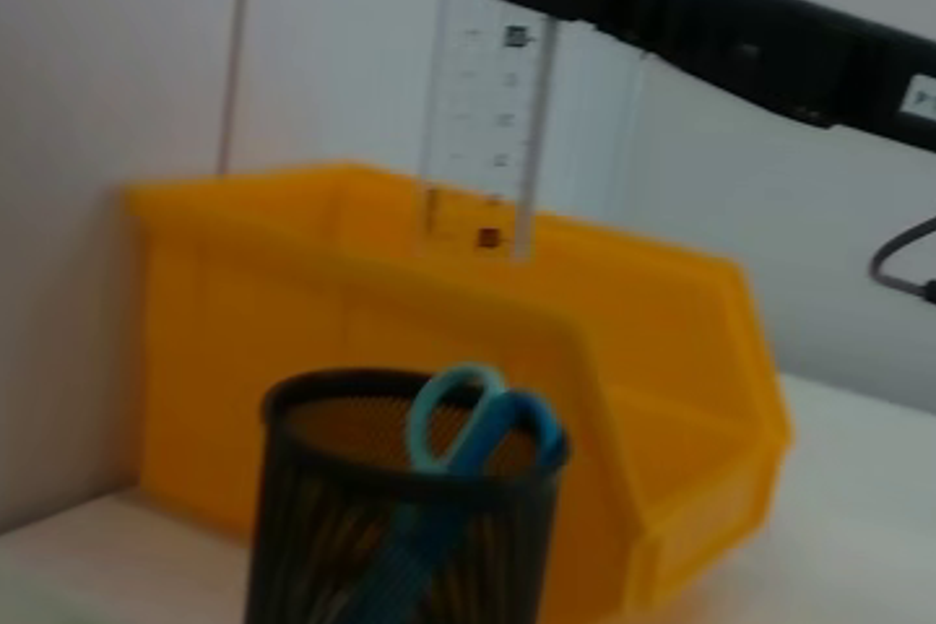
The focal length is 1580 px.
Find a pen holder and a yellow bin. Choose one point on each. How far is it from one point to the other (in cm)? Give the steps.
Pen holder: pixel (396, 575), depth: about 39.1 cm
Yellow bin: pixel (282, 274), depth: about 53.2 cm
Gap in the image plane: about 9.4 cm
Depth gap = 53.2 - 39.1 = 14.1 cm
Total distance = sqrt(gap in the image plane^2 + depth gap^2) = sqrt(9.4^2 + 14.1^2) = 16.9 cm
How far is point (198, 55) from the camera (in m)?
0.580
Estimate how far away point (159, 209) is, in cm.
55.0
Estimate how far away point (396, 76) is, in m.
0.708
